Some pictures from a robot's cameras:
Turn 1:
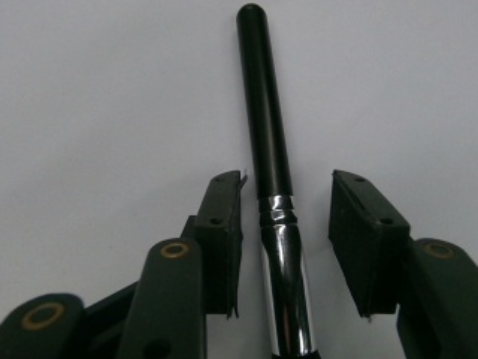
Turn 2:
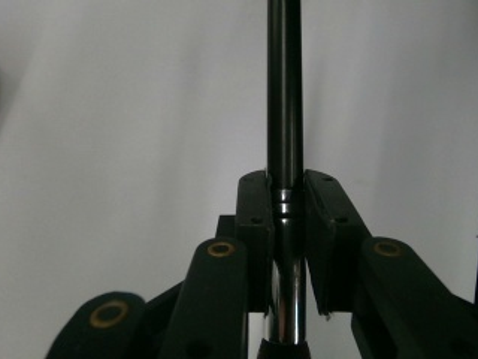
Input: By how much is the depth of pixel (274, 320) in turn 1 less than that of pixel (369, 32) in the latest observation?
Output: 11.3cm
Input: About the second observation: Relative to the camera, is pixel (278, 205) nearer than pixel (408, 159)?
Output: Yes
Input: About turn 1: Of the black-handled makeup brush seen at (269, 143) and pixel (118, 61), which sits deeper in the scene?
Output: Pixel (118, 61)
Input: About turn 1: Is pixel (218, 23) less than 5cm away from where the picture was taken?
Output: No
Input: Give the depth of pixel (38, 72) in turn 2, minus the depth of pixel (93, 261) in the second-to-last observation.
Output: 10.1cm
